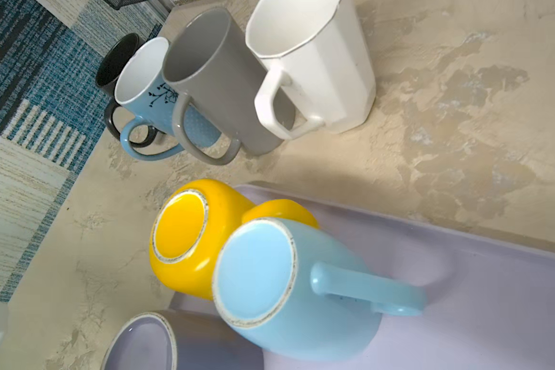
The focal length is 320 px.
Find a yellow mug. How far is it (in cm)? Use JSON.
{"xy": [207, 209], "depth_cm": 21.7}
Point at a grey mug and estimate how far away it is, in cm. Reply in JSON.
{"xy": [213, 70], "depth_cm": 26.7}
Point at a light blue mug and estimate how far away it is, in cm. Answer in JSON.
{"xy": [302, 298], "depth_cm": 16.1}
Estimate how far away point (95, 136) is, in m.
0.636
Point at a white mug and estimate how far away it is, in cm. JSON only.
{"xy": [331, 54], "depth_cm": 23.0}
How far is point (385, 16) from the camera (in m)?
0.350
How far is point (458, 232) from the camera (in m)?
0.224
